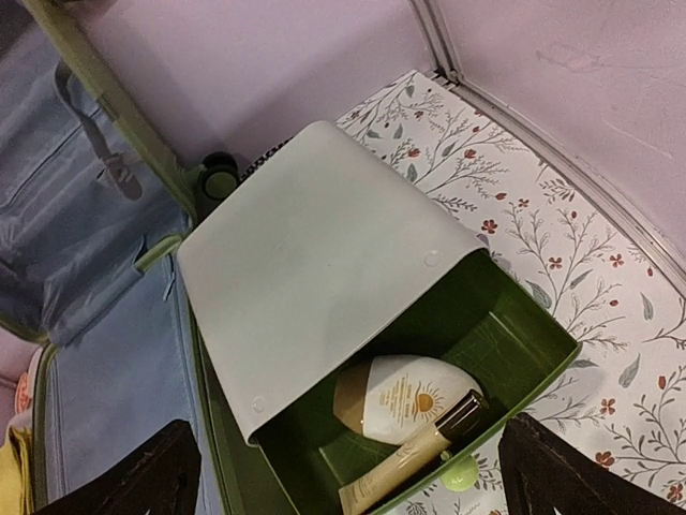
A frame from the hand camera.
Operator: What's the difference between how far the spot at pixel x=647, y=210 is and how far the spot at pixel x=407, y=483 is from the camera?
Robot: 4.4 inches
Operator: The spot at pixel x=262, y=64: less than 35 inches from camera?
Robot: yes
Operator: What's the front-to-back distance from the spot at pixel x=583, y=28 to the spot at pixel x=553, y=130, relative to the camera?
Robot: 6.5 inches
Operator: distance camera the spot at pixel x=462, y=142
Robot: 16.6 inches
Operator: Looking at this photo, what's the depth of the spot at pixel x=448, y=430?
Robot: 7.3 inches
